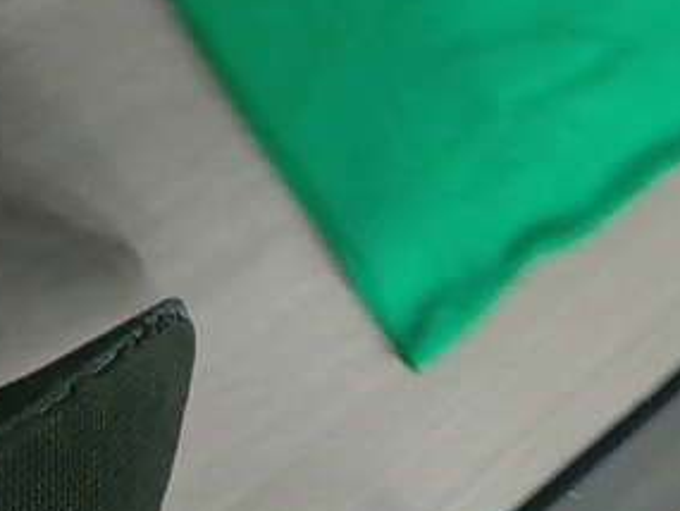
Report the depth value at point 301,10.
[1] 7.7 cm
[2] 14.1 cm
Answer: 2
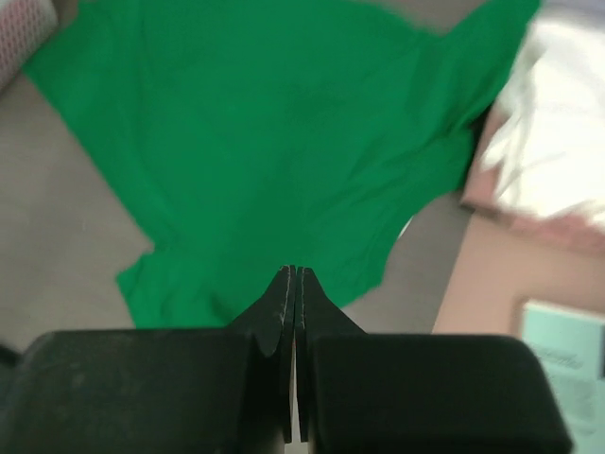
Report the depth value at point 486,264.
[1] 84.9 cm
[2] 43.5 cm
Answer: 2
